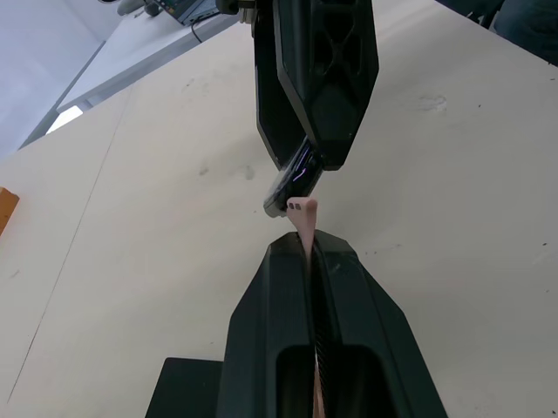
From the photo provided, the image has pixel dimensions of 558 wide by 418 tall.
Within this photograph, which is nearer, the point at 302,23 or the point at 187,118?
the point at 302,23

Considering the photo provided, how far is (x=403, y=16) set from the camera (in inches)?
13.15

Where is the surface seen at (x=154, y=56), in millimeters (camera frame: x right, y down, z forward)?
(-296, -370, 817)

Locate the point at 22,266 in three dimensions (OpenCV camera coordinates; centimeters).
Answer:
(-26.4, 5.8, 35.0)

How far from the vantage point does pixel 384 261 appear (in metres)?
0.17

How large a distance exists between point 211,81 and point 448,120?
32.1 centimetres

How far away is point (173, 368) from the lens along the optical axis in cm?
18.0

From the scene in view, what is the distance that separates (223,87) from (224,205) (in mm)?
213

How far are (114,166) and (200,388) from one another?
32.3cm

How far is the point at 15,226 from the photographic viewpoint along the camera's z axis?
430 millimetres

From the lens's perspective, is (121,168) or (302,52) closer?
(302,52)

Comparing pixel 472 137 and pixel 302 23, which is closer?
pixel 302 23

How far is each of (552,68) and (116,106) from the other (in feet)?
1.90

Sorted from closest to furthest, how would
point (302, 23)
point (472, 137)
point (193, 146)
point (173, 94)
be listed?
point (302, 23), point (472, 137), point (193, 146), point (173, 94)

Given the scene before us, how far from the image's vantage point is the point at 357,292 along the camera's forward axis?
0.07 m

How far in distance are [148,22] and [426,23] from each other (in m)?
1.01

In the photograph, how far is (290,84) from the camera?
0.10m

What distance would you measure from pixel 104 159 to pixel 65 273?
0.608 ft

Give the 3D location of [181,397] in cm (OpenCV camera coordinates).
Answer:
(-4.7, 9.2, 16.7)

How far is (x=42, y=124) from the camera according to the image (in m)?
0.96

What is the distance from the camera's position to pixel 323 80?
9.4cm

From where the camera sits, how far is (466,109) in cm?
21.7

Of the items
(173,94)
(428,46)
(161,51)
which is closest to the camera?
(428,46)
